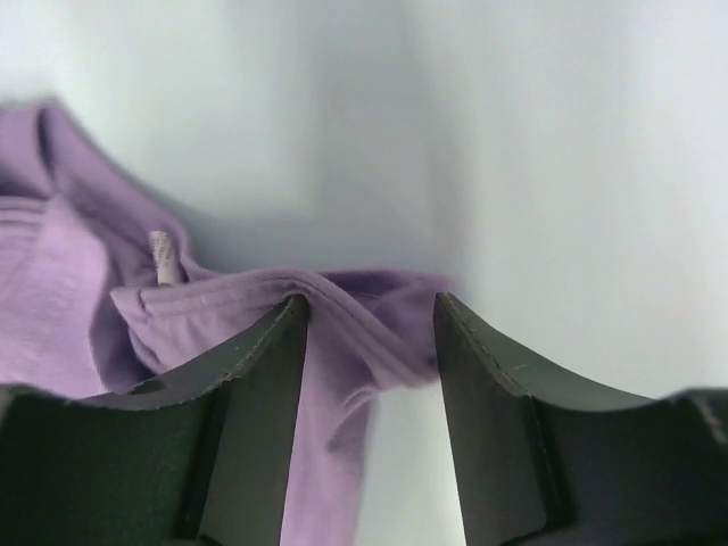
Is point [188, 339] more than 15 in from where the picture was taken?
No

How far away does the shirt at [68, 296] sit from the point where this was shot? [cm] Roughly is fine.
16 cm.

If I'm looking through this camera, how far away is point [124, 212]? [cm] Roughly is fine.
About 16 cm.

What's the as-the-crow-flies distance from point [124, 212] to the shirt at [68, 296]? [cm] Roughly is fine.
4 cm or so.

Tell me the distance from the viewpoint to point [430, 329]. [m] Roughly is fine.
Roughly 0.15 m from the viewpoint.

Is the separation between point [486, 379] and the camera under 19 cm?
Yes

